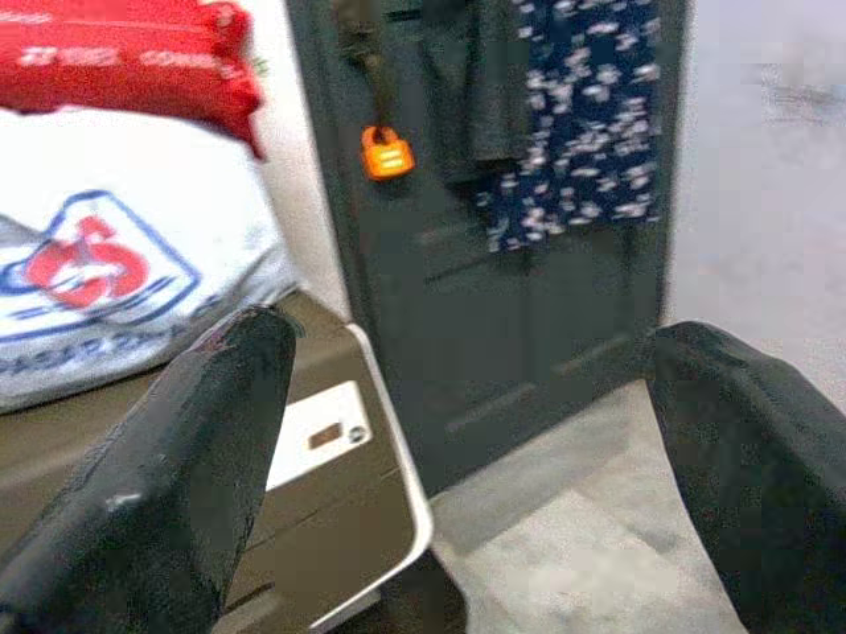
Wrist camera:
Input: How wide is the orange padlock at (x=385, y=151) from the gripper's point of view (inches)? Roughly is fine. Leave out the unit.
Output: 3
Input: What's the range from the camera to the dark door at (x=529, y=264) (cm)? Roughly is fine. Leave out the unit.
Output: 105
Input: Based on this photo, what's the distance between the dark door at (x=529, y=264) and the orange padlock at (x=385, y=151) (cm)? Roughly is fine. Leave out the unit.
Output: 39
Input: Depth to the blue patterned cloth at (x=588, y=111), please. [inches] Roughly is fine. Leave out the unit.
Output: 38
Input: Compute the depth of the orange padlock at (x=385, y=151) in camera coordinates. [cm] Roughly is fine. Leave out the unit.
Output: 80
